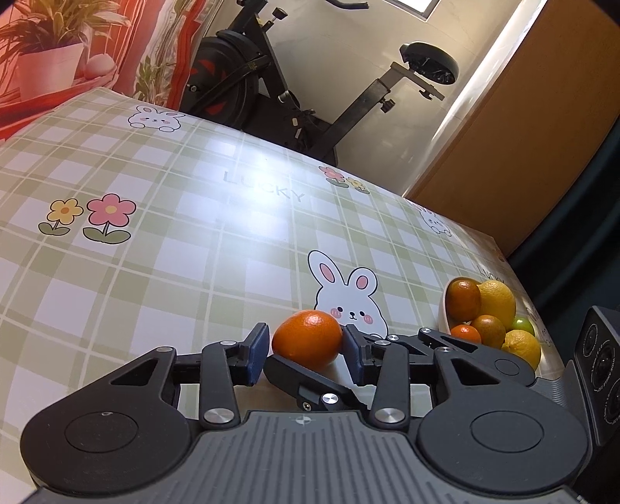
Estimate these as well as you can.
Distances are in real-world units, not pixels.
If I drew a straight line from the spot at 156,270 to the spot at 446,69, how long would it be?
Answer: About 888 mm.
is the camera less than 1000 mm away from the spot at 446,69
(Y/N)
Answer: Y.
how far apart the spot at 275,72 and the spot at 187,209
Answer: Straight line: 899 mm.
does the camera sit more than 300 mm from the spot at 211,319
(Y/N)
Answer: N.
Roughly how much farther back than the spot at 156,270 is the spot at 239,254?
Answer: It's 43 mm farther away.
I need to know: is the spot at 275,72 nearer the camera than the spot at 187,209 is? (Y/N)
Answer: N.
